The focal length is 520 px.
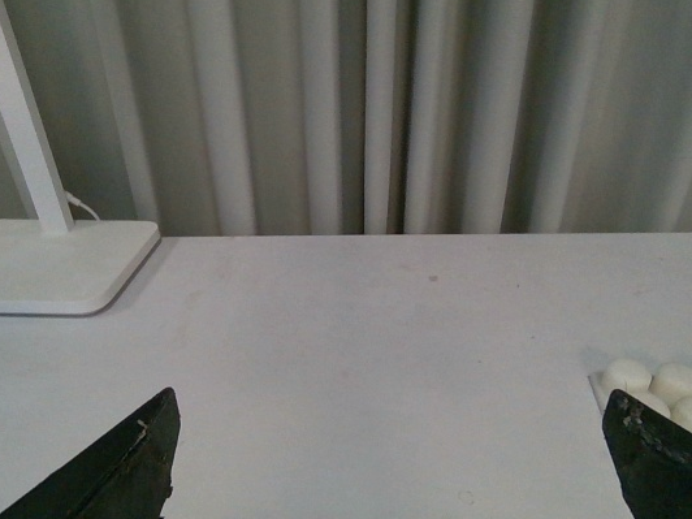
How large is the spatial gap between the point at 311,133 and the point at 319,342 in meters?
0.26

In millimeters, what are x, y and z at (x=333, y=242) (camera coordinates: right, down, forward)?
(-13, -18, 564)

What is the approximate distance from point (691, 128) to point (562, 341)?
0.960 feet

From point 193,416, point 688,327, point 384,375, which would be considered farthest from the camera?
point 688,327

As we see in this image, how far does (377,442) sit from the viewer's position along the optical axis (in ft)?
1.01

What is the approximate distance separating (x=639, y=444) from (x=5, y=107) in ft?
1.84

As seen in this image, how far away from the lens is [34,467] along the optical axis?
282 mm

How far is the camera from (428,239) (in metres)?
0.57

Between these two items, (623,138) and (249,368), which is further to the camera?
(623,138)

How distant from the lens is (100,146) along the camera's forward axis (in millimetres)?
594

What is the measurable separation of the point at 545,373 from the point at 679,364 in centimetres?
8.9

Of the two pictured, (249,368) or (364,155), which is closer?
(249,368)

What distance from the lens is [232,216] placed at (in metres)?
0.60

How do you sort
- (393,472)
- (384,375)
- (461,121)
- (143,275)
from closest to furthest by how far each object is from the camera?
(393,472) < (384,375) < (143,275) < (461,121)

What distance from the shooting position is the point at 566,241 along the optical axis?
56.6cm

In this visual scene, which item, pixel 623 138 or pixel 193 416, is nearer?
pixel 193 416

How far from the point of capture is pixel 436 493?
10.88 inches

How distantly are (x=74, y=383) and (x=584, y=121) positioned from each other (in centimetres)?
51.4

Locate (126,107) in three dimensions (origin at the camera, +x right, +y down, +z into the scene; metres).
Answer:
(-0.231, -0.160, 0.547)

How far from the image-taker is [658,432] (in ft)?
0.27

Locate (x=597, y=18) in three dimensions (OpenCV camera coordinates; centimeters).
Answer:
(22.9, -21.8, 48.2)

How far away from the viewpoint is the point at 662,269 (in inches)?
19.73

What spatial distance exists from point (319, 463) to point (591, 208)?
18.13 inches
